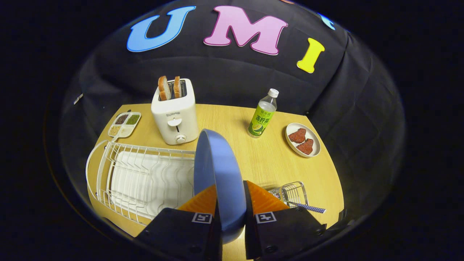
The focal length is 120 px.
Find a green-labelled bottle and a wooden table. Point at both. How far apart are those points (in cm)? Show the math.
Green-labelled bottle: at (261, 115), depth ≈ 35.2 cm
Wooden table: at (268, 159), depth ≈ 38.1 cm
Offset in the image plane ≈ 16.6 cm
Depth offset = 38.1 − 35.2 = 2.9 cm
Distance = √(offset in the image plane² + depth offset²) = √(16.6² + 2.9²) = 16.9 cm
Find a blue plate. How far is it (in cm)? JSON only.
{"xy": [217, 170], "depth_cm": 9.9}
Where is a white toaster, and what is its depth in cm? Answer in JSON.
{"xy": [174, 116], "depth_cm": 25.1}
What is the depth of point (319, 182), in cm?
34.1
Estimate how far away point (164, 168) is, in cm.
27.0
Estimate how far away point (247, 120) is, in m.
0.496
